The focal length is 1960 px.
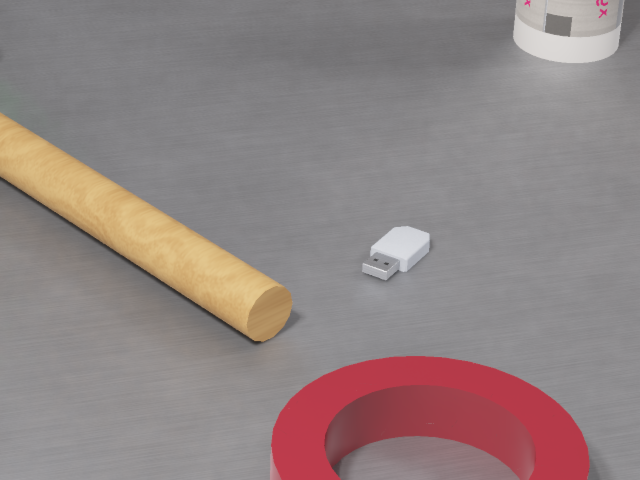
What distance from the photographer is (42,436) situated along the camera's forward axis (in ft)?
2.419

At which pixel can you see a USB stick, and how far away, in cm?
(396,252), 84.6 cm

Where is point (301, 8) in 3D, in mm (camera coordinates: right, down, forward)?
(-10, -127, 1073)

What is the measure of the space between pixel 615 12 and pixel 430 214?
0.661 ft

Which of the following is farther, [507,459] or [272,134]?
[272,134]

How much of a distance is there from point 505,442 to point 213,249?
0.155m

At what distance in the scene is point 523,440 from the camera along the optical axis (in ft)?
2.352

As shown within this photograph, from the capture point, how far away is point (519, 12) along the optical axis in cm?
103.5

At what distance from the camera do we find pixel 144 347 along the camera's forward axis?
79.0 centimetres

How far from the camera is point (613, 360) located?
794 mm

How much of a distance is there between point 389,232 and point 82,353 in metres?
0.154

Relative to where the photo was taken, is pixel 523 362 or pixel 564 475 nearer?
pixel 564 475

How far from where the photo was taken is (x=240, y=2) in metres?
1.077

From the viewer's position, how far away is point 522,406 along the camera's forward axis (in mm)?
724

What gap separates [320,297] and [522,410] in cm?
13.4

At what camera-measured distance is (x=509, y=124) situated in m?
0.966

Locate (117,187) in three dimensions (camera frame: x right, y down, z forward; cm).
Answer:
(-8.8, -2.3, 84.9)

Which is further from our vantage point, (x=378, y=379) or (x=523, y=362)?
(x=523, y=362)
